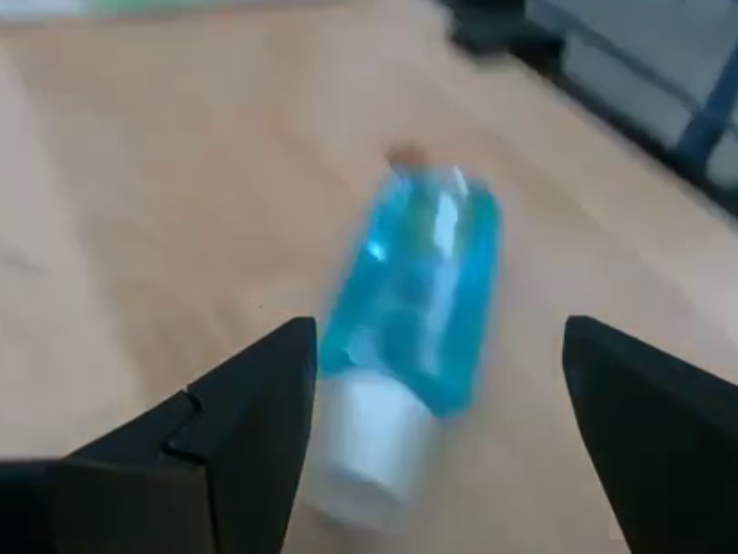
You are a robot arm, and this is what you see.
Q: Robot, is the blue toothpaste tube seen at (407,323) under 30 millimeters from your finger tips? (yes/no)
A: Yes.
